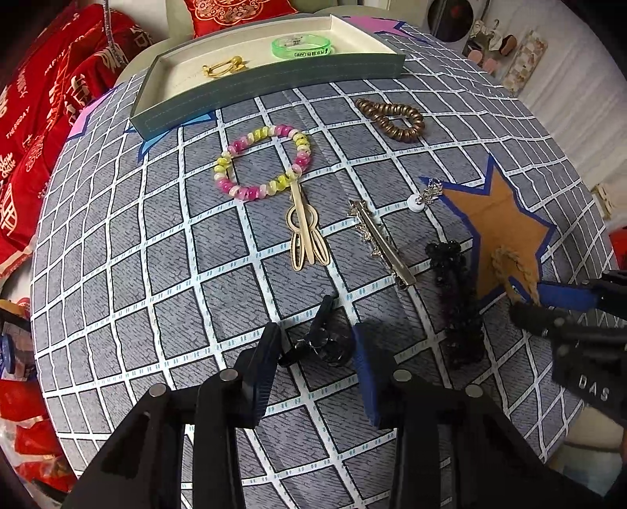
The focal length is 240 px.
1. Can you tell how far the spot at (427,217) is from the camera?
[A] 10.8 in
[B] 3.2 in
[C] 5.9 in
[D] 1.7 in
[C]
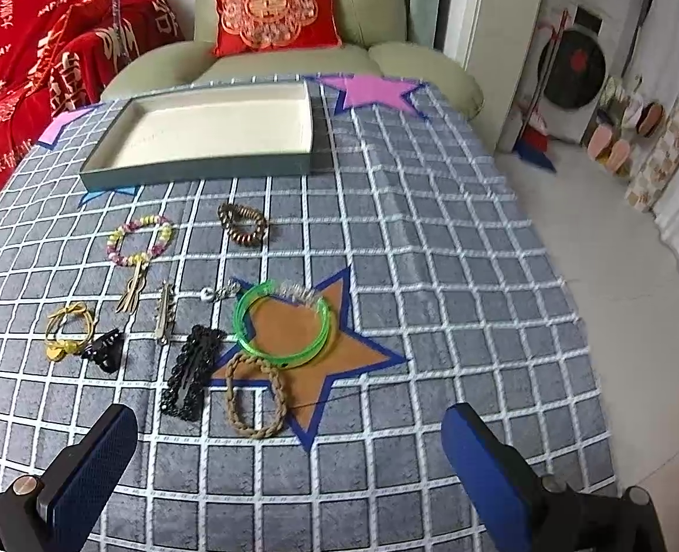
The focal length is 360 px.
2. Can you tell how far the spot at (567,368) is from the camera?
[A] 11.1 in
[B] 6.9 in
[A]
